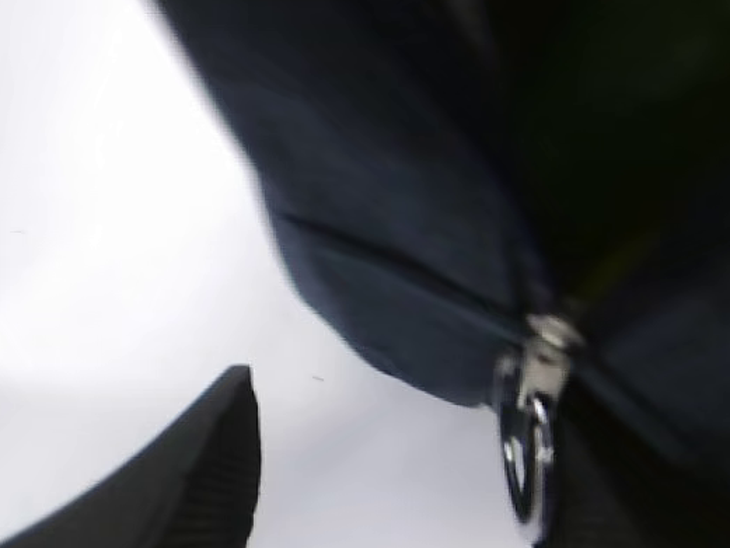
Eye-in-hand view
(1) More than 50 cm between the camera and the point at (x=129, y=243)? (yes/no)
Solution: No.
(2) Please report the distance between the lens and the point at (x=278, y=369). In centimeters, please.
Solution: Approximately 22.9 cm.
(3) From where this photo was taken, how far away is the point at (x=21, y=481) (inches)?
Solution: 9.4 in or so.
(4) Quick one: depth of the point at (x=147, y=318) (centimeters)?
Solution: It's 25.0 cm away.
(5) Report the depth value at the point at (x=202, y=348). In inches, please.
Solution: It's about 9.4 in away.
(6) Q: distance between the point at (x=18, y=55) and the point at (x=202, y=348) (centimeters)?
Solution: About 18.5 cm, straight-line.
